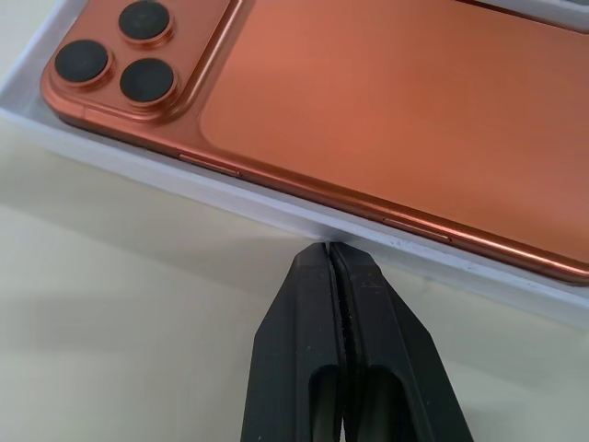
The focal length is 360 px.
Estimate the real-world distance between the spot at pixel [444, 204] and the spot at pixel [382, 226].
0.6 inches

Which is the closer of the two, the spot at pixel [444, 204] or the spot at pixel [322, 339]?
The spot at pixel [322, 339]

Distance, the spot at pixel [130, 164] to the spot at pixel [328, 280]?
2.4 inches

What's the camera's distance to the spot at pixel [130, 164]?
3.8 inches

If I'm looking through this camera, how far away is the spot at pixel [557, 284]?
3.4 inches

